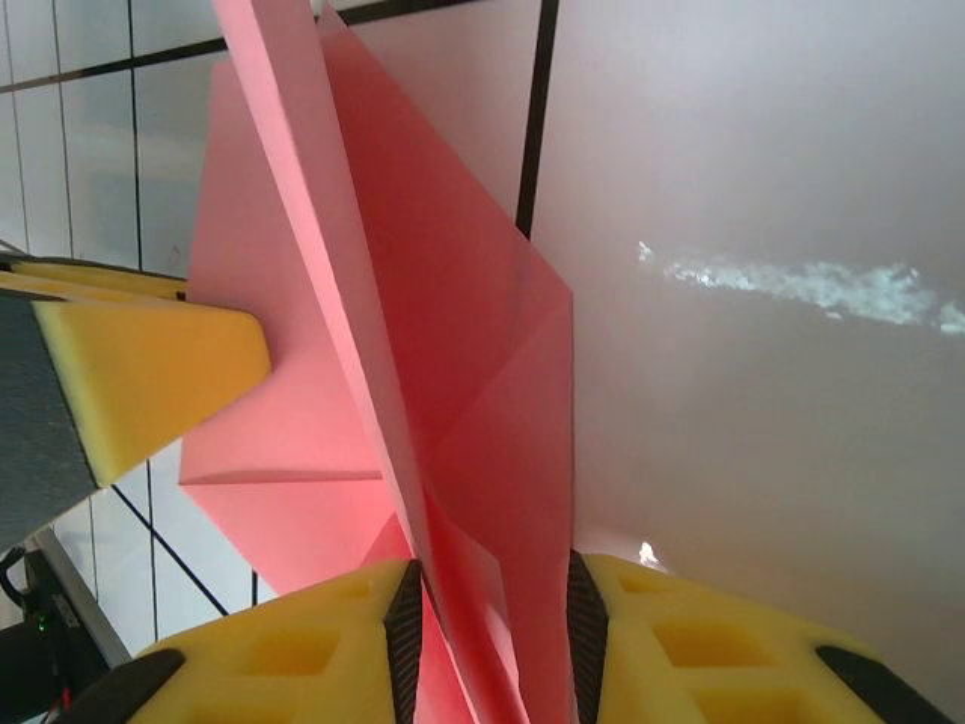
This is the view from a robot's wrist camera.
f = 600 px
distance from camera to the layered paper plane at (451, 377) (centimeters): 12
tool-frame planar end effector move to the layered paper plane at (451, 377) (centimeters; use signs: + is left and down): [1, -2]
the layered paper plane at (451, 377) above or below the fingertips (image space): above
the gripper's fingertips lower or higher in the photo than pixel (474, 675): higher
